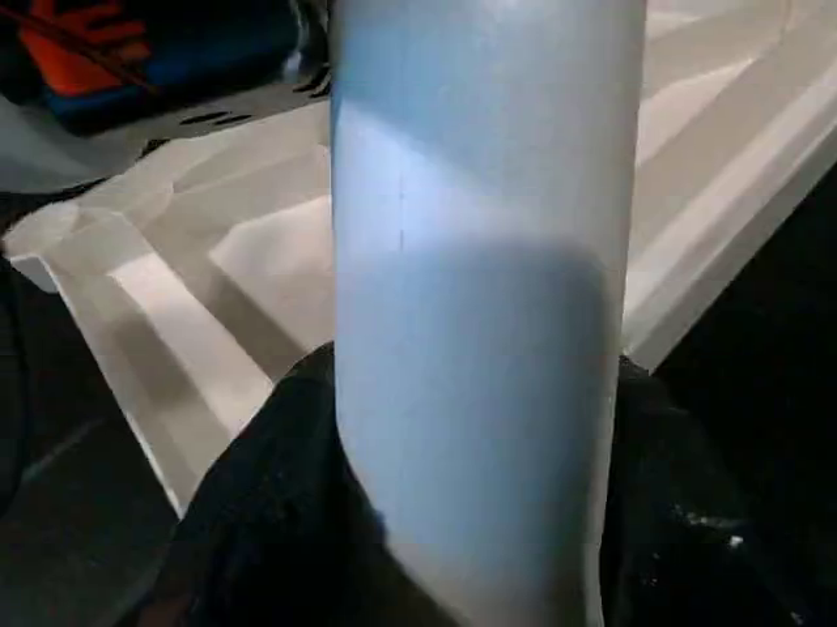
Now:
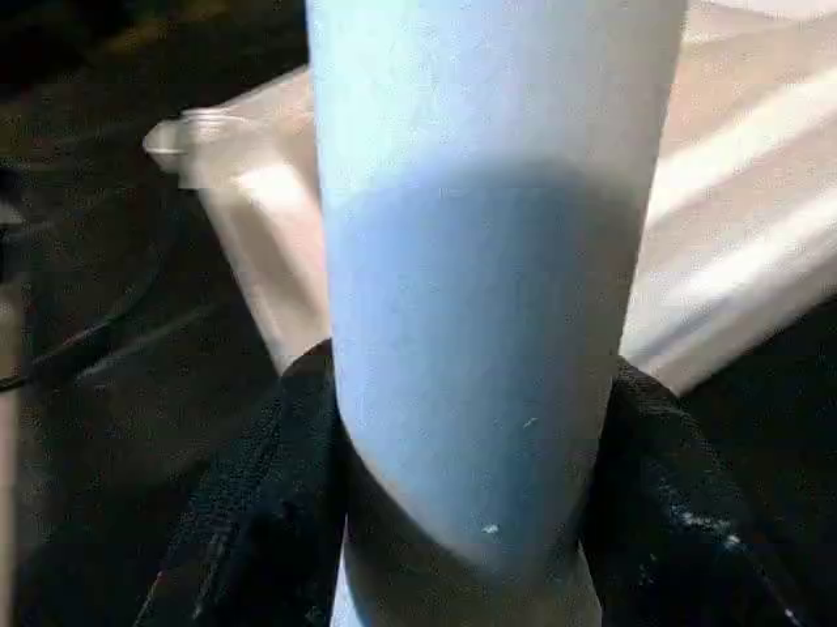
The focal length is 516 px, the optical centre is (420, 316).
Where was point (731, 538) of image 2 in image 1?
on the gripper
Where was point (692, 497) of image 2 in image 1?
on the gripper
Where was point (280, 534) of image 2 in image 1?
on the gripper
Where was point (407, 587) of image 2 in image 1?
out of view
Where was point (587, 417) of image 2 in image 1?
on the gripper
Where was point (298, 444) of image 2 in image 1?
on the gripper
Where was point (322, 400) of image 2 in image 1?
on the gripper
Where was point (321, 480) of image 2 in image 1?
on the gripper
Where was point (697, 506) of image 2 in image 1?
on the gripper
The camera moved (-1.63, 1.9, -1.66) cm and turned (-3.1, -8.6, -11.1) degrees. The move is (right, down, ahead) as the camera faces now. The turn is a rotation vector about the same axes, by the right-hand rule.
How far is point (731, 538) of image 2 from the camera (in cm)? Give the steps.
In image 1: it moves with the camera, so can't triangulate
Estimated depth ~ 6.0 cm
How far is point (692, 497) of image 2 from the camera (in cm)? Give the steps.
In image 1: it moves with the camera, so can't triangulate
Estimated depth ~ 6.5 cm
